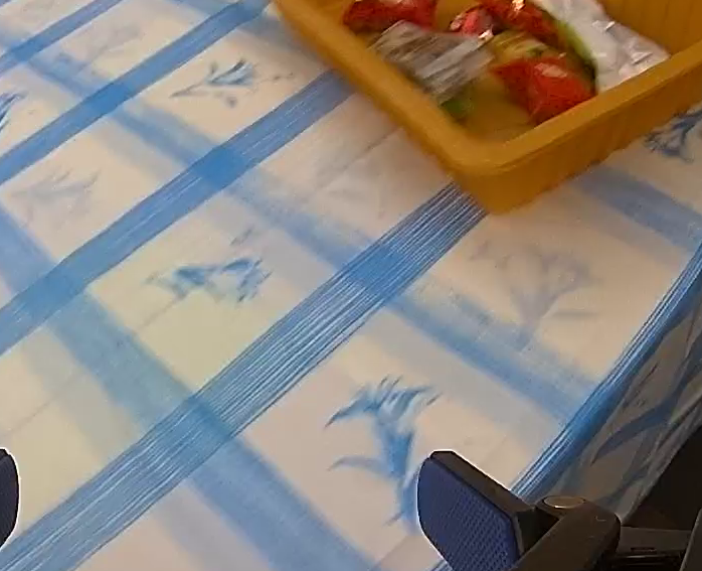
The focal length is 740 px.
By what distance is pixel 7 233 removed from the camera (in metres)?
0.388

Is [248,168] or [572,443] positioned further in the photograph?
[248,168]

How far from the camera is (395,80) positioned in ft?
1.048

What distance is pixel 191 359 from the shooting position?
12.68 inches

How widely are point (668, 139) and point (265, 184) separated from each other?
217 millimetres

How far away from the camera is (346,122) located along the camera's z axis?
0.415 m

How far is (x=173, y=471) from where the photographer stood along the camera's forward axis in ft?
0.938

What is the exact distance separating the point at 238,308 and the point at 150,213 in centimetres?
8.7

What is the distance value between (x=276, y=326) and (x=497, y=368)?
9.8cm

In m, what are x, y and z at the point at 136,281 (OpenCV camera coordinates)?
(-0.104, -0.002, 0.355)

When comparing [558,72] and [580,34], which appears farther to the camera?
[580,34]

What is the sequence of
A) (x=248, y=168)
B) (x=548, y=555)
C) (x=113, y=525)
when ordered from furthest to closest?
(x=248, y=168), (x=113, y=525), (x=548, y=555)

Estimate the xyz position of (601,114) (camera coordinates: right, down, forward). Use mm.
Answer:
(105, -69, 293)

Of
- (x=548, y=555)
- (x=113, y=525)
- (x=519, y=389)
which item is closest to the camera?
(x=548, y=555)

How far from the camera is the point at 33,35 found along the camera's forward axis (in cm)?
53.2

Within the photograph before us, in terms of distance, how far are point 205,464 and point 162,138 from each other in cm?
21.6

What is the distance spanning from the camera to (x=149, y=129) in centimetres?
43.3

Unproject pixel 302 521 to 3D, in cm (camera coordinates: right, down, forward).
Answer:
(-1.6, 8.6, 26.8)

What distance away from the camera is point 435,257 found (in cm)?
34.5

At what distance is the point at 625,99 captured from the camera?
0.298 meters

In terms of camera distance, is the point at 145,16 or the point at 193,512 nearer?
the point at 193,512

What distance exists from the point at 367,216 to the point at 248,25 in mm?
207

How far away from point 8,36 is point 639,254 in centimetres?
49.2
